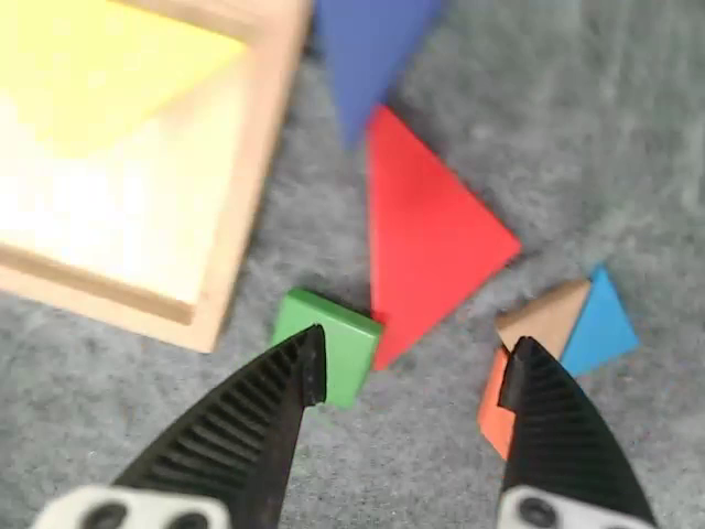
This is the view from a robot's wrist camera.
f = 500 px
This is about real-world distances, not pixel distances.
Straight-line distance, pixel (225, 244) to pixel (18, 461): 0.15 m.
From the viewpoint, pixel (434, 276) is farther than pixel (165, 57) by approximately 0.03 m.
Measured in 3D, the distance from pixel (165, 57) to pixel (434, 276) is 0.10 m.
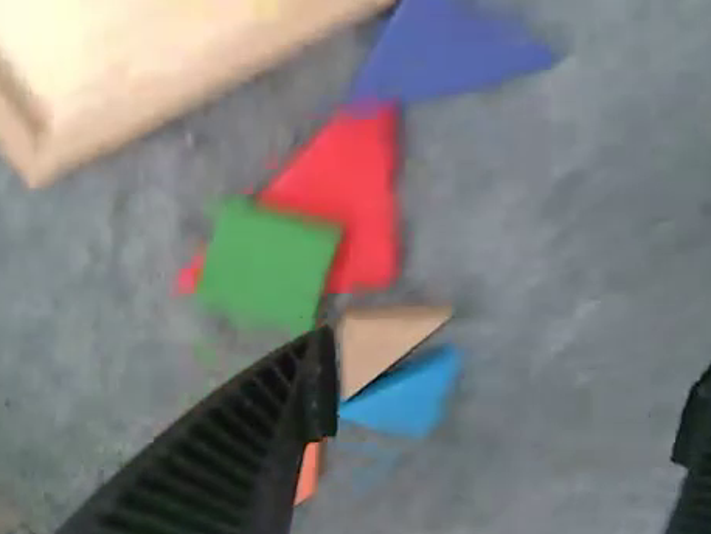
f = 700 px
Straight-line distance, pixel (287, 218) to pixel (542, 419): 0.12 m.
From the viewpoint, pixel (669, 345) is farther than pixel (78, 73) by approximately 0.04 m.
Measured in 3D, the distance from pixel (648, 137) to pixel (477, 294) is 0.07 m.
